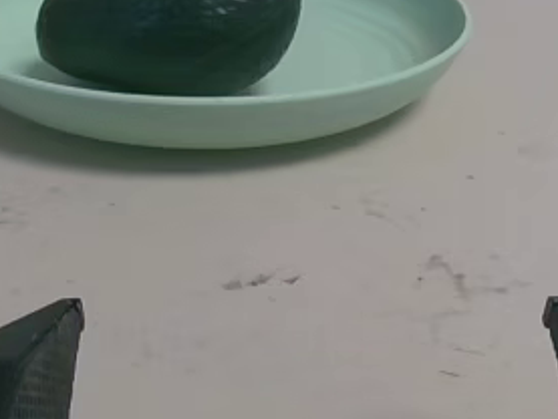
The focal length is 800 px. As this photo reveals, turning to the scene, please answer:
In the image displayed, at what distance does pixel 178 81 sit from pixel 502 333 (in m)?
0.120

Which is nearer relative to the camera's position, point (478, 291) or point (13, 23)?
point (478, 291)

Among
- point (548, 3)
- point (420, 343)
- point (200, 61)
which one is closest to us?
point (420, 343)

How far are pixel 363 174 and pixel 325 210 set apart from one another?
24 millimetres

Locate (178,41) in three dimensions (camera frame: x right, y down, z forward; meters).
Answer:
(-0.029, -0.048, 0.231)

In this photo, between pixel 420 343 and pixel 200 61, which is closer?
pixel 420 343

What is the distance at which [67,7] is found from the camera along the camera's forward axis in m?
0.241

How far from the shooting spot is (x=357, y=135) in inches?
9.92

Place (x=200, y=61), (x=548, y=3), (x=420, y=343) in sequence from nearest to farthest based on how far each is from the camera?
1. (x=420, y=343)
2. (x=200, y=61)
3. (x=548, y=3)

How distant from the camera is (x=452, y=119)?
0.872 ft

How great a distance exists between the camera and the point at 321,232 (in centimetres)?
20.5

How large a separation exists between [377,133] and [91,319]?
0.120 meters

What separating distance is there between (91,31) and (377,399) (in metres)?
0.143

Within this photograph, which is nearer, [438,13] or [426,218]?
[426,218]

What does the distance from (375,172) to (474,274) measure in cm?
5.3

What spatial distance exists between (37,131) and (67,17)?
36mm

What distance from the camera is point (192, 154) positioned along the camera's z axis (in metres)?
0.235

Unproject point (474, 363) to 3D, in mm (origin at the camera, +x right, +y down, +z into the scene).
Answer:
(41, 32, 165)

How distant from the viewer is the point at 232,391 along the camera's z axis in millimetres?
154

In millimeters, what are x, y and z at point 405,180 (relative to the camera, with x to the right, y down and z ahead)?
(36, -8, 230)

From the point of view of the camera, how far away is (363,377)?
6.29 inches

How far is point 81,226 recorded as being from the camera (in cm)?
20.0

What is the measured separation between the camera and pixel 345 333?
0.563 ft
